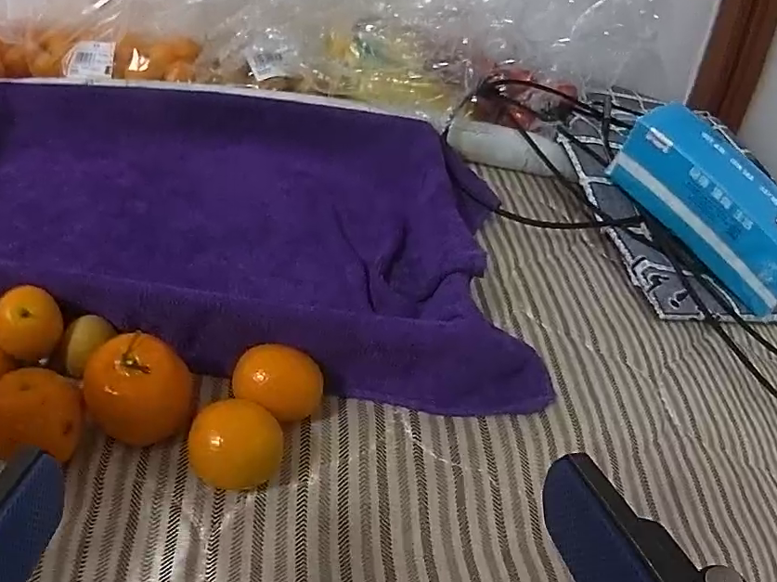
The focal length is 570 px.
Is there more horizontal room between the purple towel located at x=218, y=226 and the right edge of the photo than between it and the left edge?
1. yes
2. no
1.
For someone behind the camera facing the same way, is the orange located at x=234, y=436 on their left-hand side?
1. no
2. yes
2.
